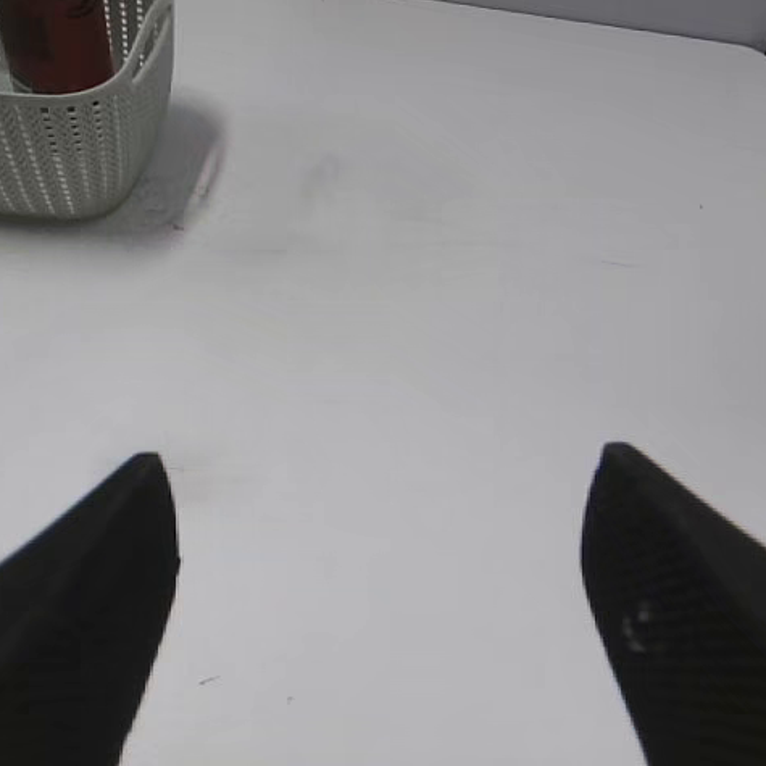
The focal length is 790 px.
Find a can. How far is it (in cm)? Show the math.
Position in the image: (57, 37)
Edges: (3, 47), (107, 31)
Span in pixels = √((107 − 3)² + (47 − 31)²) = 105 px
True span ≈ 5.2 cm
Depth = focal length × true span / span in pixels = 790 × 5.2 / 105 = 39.1 cm
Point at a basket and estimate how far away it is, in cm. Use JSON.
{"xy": [26, 144], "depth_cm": 38.8}
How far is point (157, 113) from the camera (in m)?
0.441
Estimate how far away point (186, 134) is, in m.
0.505
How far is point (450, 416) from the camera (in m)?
0.384
